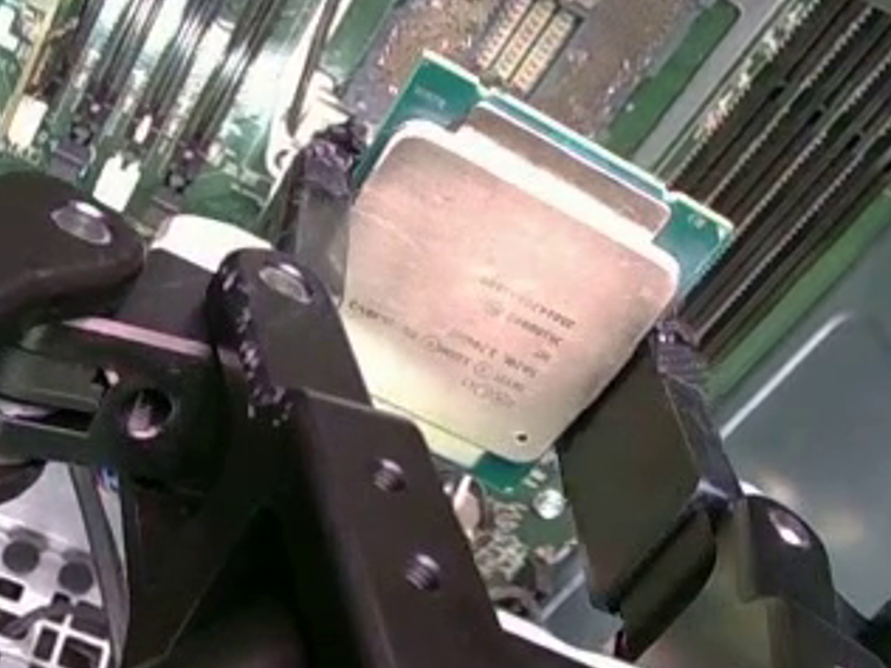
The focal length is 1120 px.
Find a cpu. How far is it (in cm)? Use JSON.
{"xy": [497, 291], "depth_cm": 14.4}
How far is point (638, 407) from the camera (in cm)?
14.4
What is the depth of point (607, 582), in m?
0.136
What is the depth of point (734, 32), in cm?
21.5
